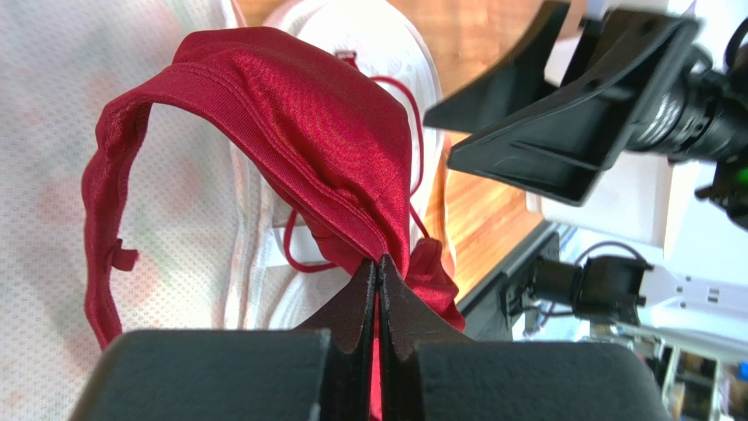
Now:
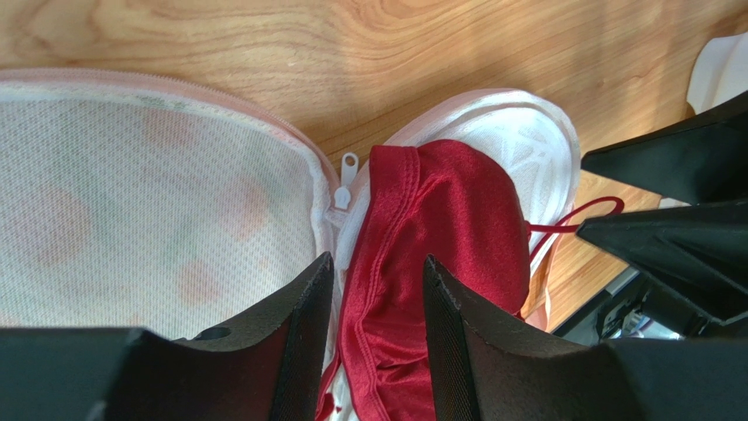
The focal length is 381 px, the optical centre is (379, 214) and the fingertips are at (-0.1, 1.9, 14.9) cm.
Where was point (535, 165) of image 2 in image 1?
[406, 78]
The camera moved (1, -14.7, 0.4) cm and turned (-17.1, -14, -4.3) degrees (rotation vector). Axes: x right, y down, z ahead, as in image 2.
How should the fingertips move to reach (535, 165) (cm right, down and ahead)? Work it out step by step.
Match in image 1: (406, 78)
Lens distortion: small
Without the rotation = (406, 78) rotated by (17.1, 14, 4.3) degrees = (536, -77)
Disparity in y = -77 - 165 = -242 px
Pixels from centre = -77 - 214 = -291 px
Depth = (focal length * move down - pixels from centre * move ahead) / disparity = (381 * (-14.7) - (-291) * 0.4) / (-242) = (-5600.7 - (-116.4)) / (-242) = -5484.3 / (-242) = 22.7 cm
Right of the camera = (x - centre x) * depth / focal length = (535 - 379) * 22.7 / 381 = 9.3 cm
Down from the camera = (y - centre y) * depth / focal length = (165 - 214) * 22.7 / 381 = -2.9 cm
From the fingertips = (right, down, depth) - fingertips = (9.3, -2.9, 22.7) - (-0.1, 1.9, 14.9) = (9.4, -4.8, 7.8) cm
Between the fingers? no
